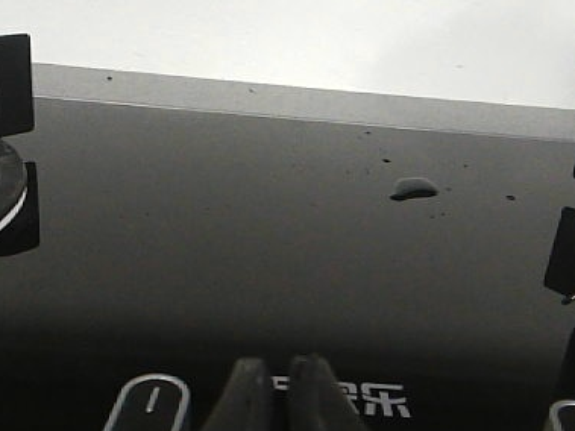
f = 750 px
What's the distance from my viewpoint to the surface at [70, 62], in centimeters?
54.2 centimeters.
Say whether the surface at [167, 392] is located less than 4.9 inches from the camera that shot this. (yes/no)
No.
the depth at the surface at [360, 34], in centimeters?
54.2 centimeters.
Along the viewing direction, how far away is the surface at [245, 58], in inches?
21.5 inches.
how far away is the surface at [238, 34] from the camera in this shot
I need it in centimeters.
53.8 centimeters.
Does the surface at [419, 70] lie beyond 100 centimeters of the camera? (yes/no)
No.
